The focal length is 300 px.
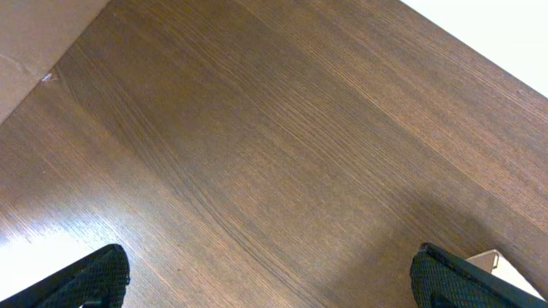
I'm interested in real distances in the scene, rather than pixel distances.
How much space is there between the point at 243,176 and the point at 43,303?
35.5cm

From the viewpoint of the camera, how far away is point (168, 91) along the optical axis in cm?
44.6

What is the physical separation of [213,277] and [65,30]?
0.437m

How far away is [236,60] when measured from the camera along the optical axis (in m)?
0.442

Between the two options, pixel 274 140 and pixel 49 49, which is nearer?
pixel 274 140

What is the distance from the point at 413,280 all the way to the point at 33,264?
1.757 ft

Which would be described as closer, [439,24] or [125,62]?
[439,24]

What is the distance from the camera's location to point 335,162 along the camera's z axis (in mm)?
406

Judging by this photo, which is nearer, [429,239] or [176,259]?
[429,239]

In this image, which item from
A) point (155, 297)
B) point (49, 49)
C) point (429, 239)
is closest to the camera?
point (429, 239)

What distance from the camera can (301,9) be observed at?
1.453ft

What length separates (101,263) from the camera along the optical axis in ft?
0.266

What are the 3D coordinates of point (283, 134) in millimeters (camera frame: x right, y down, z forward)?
(13, -28, 419)

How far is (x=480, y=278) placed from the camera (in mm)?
67

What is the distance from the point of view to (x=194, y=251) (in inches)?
16.09

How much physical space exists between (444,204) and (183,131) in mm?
375

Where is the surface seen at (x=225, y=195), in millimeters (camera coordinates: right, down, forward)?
(-67, 58, 415)

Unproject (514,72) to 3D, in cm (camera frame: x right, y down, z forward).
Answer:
(32.9, -11.1, 39.5)

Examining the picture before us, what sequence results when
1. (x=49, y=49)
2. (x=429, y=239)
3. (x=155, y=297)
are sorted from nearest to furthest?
(x=429, y=239) < (x=155, y=297) < (x=49, y=49)

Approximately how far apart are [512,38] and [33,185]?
69.5cm

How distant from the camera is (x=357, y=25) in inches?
16.93

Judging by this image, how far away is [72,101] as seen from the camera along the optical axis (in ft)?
1.508

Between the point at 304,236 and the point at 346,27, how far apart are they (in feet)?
1.008
